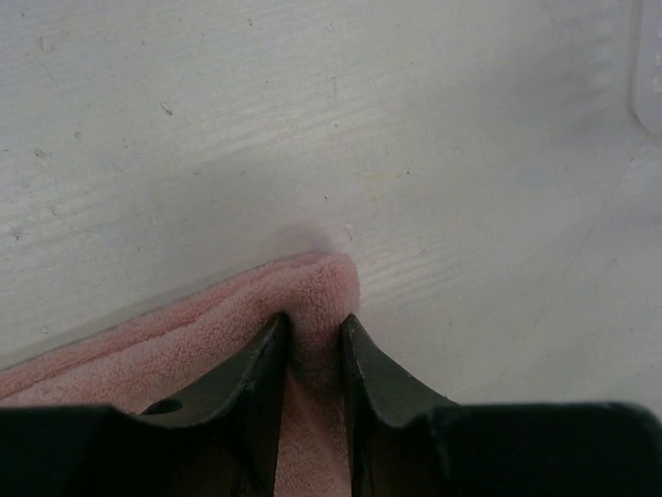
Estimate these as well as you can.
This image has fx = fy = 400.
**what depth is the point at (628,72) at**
17.7 cm.

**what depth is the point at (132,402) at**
14.2 cm.

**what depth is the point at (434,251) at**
17.1 cm.

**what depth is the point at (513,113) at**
16.9 cm.

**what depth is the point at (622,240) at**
19.3 cm.

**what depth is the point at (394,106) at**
15.7 cm.

